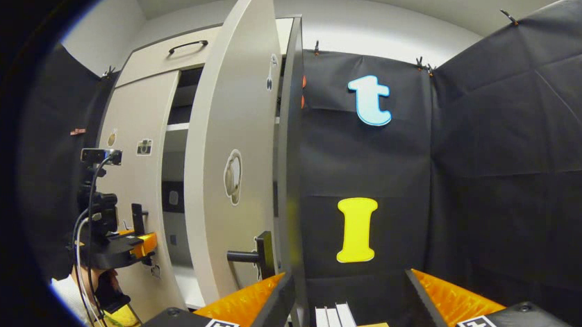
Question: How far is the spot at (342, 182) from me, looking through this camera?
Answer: 40.6 centimetres, roughly.

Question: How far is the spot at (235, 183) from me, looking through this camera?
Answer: 9.7 centimetres, roughly.

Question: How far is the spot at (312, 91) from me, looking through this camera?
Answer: 42.2 centimetres, roughly.

